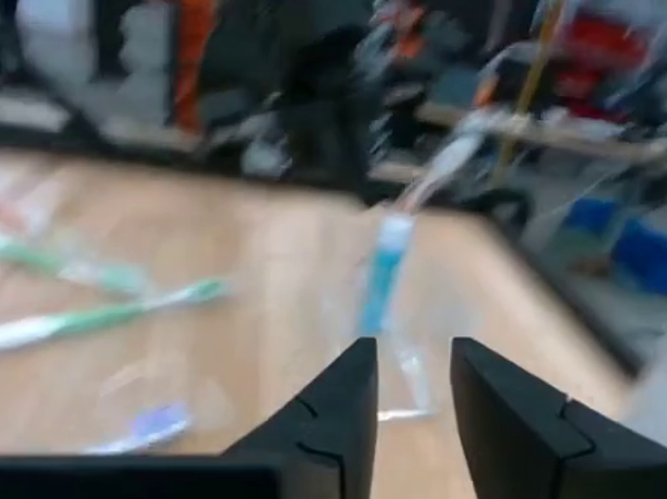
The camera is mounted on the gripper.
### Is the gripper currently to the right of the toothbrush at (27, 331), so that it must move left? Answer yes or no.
Yes.

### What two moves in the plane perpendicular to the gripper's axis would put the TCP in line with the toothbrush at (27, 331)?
Left 8.8 in and down 3.4 in.

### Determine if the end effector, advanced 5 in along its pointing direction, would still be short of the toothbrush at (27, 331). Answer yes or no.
Yes.

